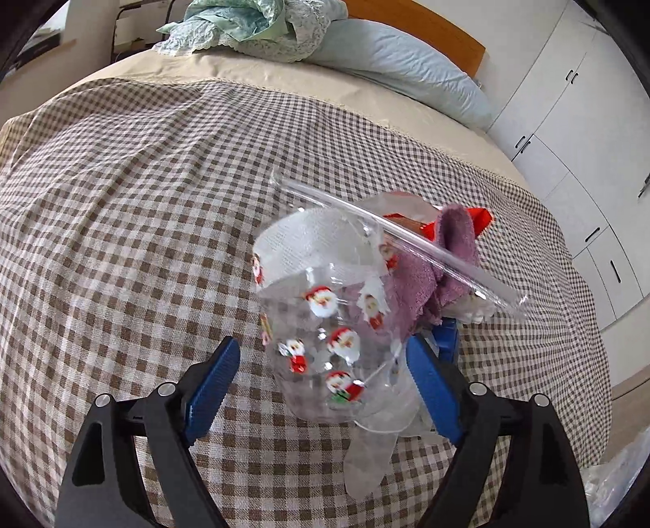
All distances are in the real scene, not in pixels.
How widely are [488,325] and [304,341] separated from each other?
22.4 cm

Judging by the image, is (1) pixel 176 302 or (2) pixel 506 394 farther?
(2) pixel 506 394

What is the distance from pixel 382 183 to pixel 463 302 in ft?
0.627

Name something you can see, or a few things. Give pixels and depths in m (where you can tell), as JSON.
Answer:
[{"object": "checked blanket", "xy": [121, 210], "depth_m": 0.134}, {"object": "white cabinets", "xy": [577, 134]}]

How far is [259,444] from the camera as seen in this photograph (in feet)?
0.323

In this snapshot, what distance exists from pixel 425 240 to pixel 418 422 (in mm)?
117

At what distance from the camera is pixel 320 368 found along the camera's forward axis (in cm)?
9.7

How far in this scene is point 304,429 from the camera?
0.112 meters

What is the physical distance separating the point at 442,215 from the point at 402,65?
93.7 cm

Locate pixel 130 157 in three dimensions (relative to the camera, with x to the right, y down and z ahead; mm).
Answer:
(-172, -104, 158)

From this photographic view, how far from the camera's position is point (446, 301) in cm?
13.7

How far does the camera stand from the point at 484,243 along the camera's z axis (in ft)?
0.995

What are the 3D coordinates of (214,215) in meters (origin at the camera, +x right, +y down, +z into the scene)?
(-0.075, -0.040, 0.160)

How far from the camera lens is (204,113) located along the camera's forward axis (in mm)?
249

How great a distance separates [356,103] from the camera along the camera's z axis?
1.532 feet

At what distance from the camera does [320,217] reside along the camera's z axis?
0.104 m

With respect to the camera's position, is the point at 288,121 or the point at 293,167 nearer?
the point at 293,167

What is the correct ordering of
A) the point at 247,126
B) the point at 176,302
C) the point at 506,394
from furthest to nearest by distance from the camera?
the point at 247,126, the point at 506,394, the point at 176,302
